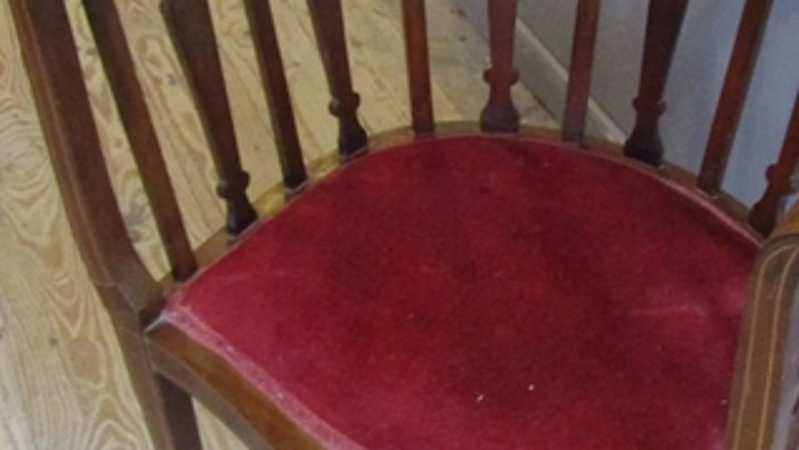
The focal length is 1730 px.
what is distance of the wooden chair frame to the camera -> Around 4.0 feet
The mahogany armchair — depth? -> Around 4.1 feet
